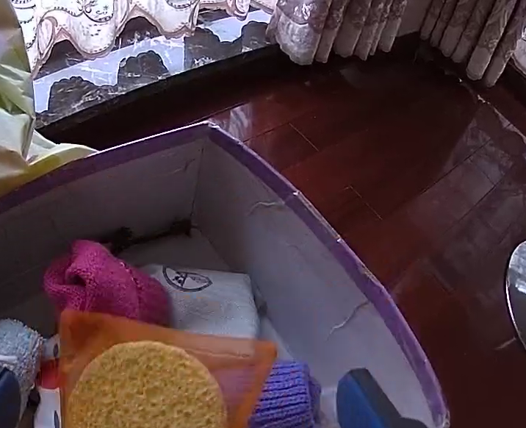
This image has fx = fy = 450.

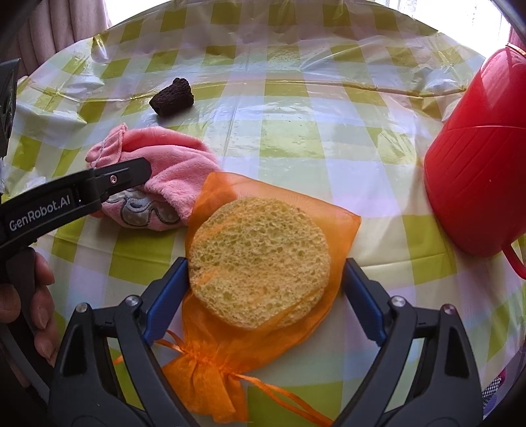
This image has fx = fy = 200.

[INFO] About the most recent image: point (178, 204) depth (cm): 12
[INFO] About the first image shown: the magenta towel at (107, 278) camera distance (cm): 22
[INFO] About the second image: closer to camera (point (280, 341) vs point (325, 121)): point (280, 341)
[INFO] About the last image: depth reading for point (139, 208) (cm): 12
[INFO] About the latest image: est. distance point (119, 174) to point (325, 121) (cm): 19
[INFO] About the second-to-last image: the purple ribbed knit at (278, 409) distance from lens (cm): 23
